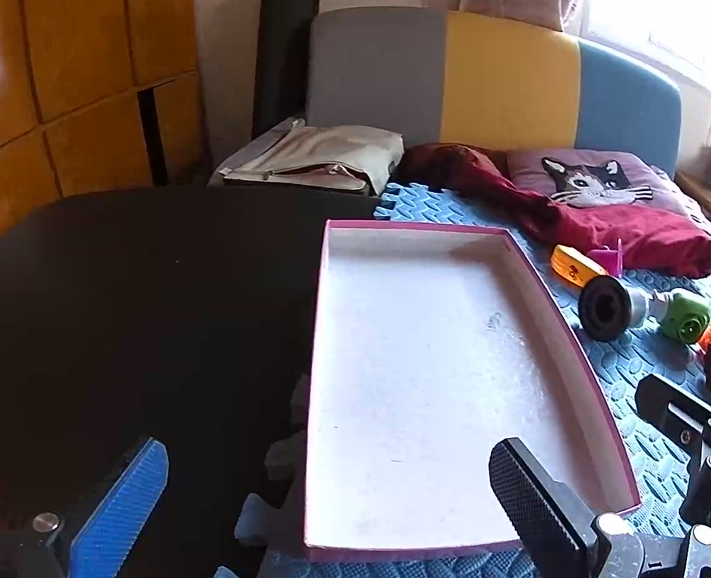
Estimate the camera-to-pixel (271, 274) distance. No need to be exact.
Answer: I'd estimate 38cm.
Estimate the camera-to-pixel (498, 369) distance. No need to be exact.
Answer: I'd estimate 27cm.
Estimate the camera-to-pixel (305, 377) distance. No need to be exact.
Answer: I'd estimate 26cm.
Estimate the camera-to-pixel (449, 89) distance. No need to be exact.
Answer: I'd estimate 91cm.
